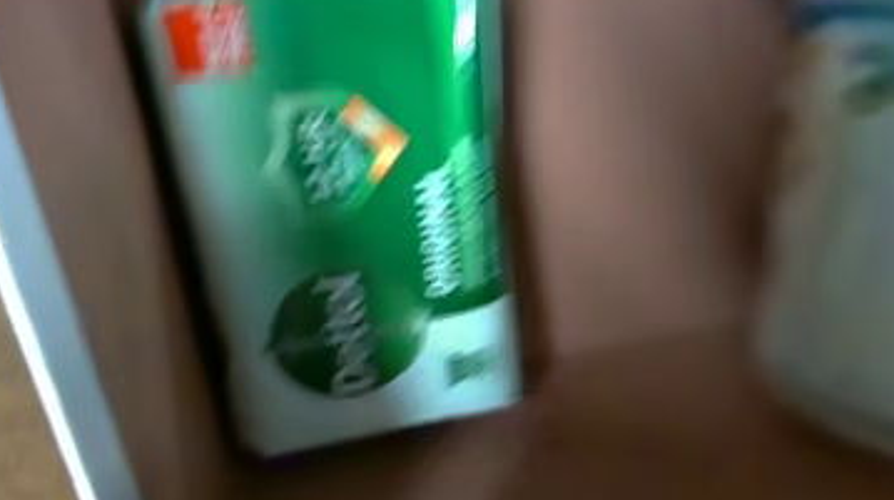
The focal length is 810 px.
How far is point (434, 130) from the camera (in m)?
0.14
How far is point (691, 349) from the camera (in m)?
0.19
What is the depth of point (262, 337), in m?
0.15
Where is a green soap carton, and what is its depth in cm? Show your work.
Position in the image: (322, 53)
Edges: (191, 225), (493, 162)
Size in pixels = √((493 − 191)² + (225 − 162)²) = 309 px
True size ≈ 5.4 cm
Depth = focal length × true size / size in pixels = 810 × 5.4 / 309 = 14.2 cm
